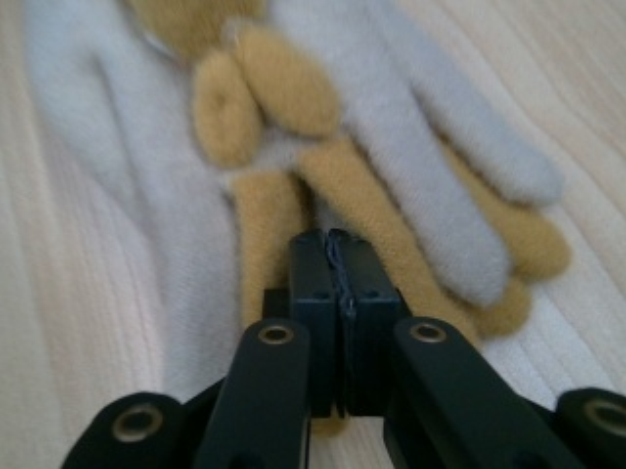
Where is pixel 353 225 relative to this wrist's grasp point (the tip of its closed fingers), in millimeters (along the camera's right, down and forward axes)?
(6, -8, -22)

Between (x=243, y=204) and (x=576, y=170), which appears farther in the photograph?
(x=576, y=170)

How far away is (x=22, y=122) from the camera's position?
13.4 cm

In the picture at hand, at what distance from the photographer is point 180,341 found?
0.09m

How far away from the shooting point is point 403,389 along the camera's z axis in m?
0.07

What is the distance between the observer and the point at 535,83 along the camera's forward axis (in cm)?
14.1

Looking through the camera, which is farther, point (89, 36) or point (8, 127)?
point (8, 127)

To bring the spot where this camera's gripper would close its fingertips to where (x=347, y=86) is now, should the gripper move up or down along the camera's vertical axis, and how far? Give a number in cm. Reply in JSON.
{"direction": "up", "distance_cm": 4.3}

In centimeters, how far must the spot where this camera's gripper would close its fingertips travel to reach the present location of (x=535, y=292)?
6.0

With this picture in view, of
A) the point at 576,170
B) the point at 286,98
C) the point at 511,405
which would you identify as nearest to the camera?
the point at 511,405

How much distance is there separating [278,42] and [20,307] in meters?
0.10

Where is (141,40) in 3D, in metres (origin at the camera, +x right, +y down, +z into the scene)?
(-0.042, -0.047, 0.100)

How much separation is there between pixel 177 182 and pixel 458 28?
0.363 feet

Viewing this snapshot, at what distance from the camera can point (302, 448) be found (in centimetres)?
5.1

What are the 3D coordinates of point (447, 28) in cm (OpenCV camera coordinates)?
(4.6, -7.1, 14.7)

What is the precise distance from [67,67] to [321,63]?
0.06 meters

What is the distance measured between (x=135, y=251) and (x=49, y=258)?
26 millimetres

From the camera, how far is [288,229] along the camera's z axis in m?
0.09

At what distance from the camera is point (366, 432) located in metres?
0.11

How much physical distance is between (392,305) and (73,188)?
0.348 feet

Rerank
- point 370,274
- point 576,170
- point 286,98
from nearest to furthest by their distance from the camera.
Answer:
point 370,274
point 286,98
point 576,170

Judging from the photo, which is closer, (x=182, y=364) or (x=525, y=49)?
(x=182, y=364)

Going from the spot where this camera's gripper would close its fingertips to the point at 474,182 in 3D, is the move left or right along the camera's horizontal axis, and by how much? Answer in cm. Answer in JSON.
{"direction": "right", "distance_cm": 4.3}

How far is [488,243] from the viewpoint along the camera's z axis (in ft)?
0.35

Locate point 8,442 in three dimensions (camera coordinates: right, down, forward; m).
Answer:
(-0.080, 0.055, 0.106)

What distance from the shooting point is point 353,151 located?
10.6cm
